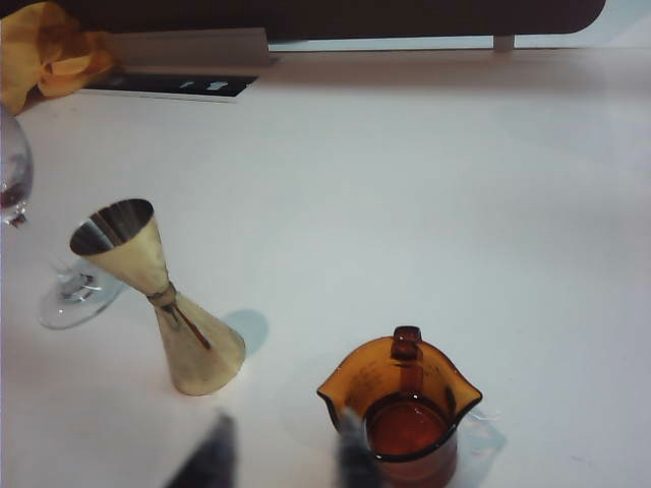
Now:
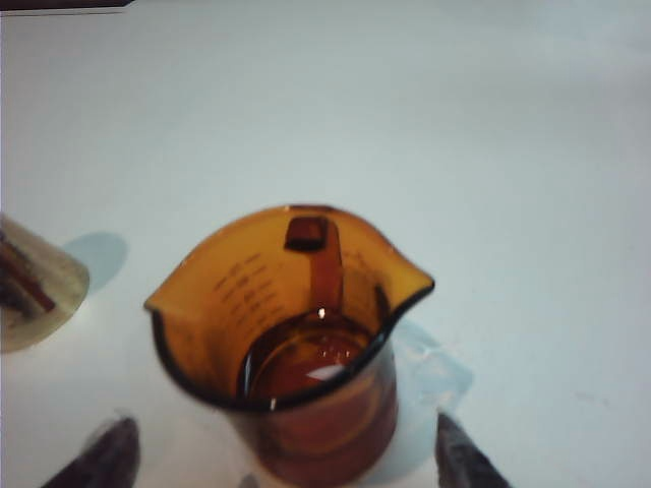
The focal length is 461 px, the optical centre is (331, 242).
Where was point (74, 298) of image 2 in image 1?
[238, 360]
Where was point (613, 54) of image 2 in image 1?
[637, 176]
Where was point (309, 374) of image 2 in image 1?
[403, 431]
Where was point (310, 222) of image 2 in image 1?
[407, 343]
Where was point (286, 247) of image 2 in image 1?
[391, 357]
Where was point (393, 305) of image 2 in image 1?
[458, 405]
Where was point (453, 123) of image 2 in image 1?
[502, 235]
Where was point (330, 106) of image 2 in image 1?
[407, 210]
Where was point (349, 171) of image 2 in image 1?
[422, 271]
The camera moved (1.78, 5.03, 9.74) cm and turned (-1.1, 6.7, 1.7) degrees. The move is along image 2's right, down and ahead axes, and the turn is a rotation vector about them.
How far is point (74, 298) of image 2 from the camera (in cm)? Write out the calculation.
Same point in image 1: (238, 360)
Lens distortion: small
Without the rotation = (238, 360) rotated by (1.1, -6.7, -1.7) degrees = (184, 358)
Disparity in x = 184 - 74 = 110 px
Pixels from centre = 184 - 331 = -147 px
Depth = (focal length * move right - pixels from centre * move ahead) / disparity = (461 * 1.78 - (-147) * 9.74) / 110 = (820.58 - (-1431.78)) / 110 = 2252.36 / 110 = 20.5 cm
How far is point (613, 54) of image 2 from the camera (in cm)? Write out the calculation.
Same point in image 1: (637, 176)
Lens distortion: small
Without the rotation = (637, 176) rotated by (1.1, -6.7, -1.7) degrees = (563, 164)
Disparity in y = 164 - 54 = 110 px
Pixels from centre = 164 - 242 = -78 px
Depth = (focal length * move down - pixels from centre * move ahead) / disparity = (461 * 5.03 - (-78) * 9.74) / 110 = (2318.83 - (-759.72)) / 110 = 3078.55 / 110 = 28.0 cm
